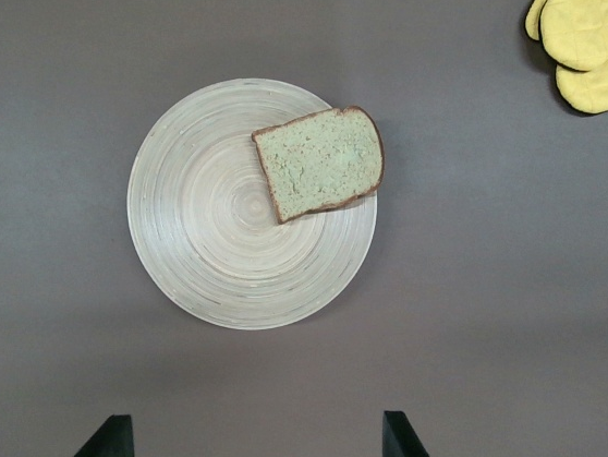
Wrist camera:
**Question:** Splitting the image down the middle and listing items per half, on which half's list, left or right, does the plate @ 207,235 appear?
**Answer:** Left

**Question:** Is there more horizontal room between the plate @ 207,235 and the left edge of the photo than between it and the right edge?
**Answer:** No

